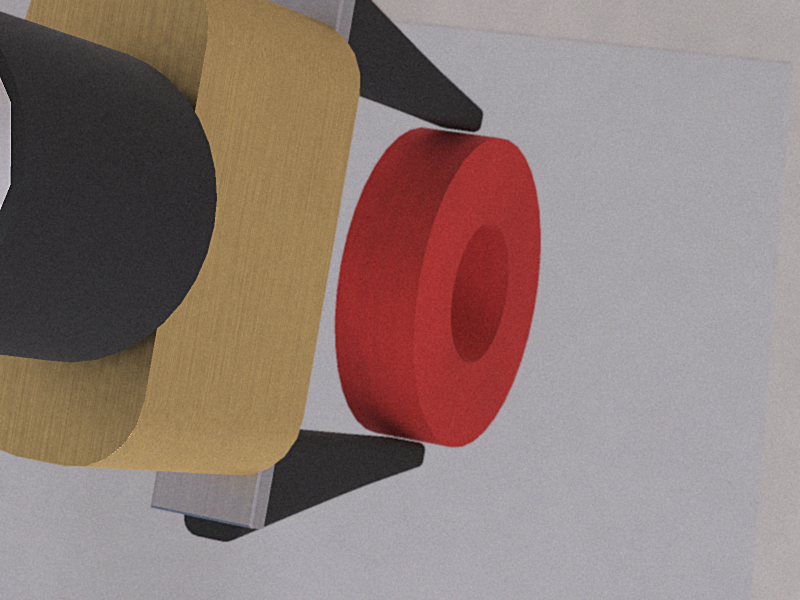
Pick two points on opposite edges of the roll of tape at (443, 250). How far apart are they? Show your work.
Physical size ≈ 6.9 cm
Edge pixels: (412, 439), (463, 133)
Size in the image = √((463 - 412)² + (439 - 133)²) = 310 px
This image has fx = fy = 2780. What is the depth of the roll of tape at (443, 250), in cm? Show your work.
Distance = focal length · physical size / size in the image = 2780 · 6.9 / 310 = 61.9 cm
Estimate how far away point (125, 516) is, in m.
0.945
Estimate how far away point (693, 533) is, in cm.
94.4
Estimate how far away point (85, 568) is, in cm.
94.0
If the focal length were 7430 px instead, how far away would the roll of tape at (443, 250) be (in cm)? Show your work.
Distance = focal length · physical size / size in the image = 7430 · 6.9 / 310 = 165.4 cm
